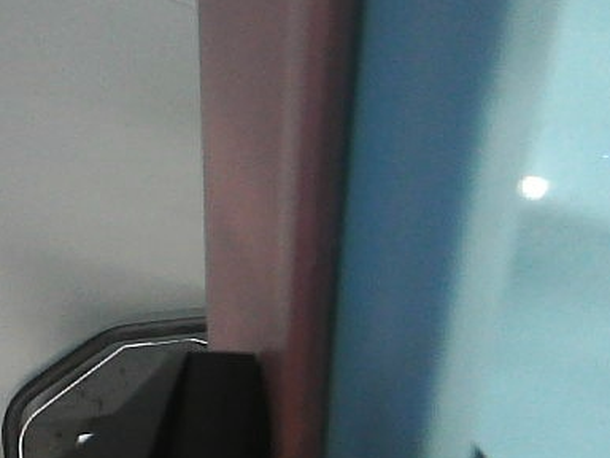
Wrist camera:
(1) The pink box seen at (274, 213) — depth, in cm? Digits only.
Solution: 9.1
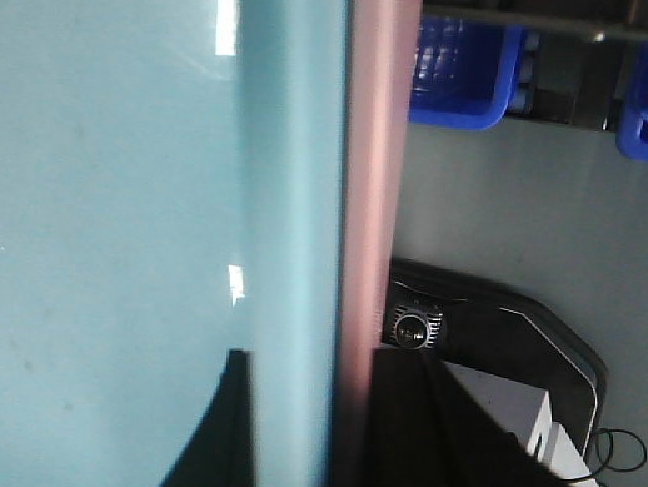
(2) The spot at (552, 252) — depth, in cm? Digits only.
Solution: 86.8
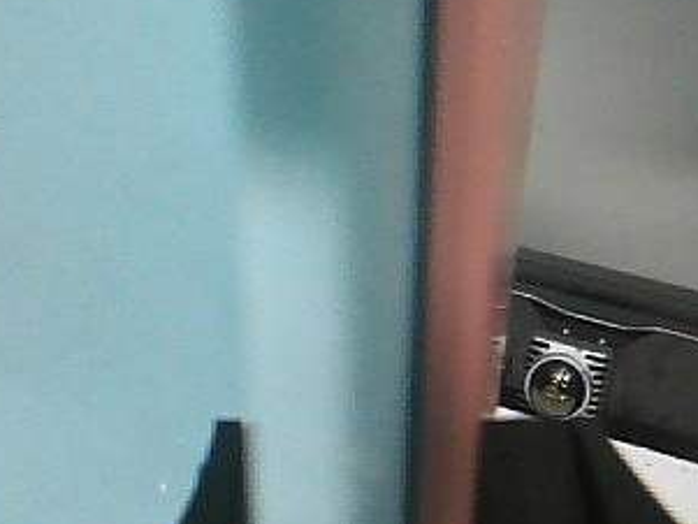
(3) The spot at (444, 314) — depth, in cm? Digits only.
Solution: 9.9
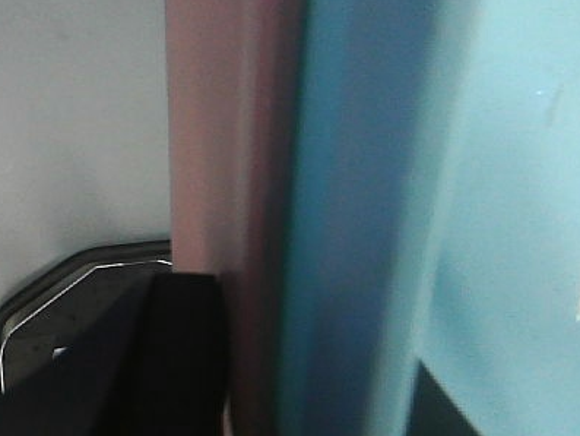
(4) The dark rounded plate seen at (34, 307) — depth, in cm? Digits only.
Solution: 92.6
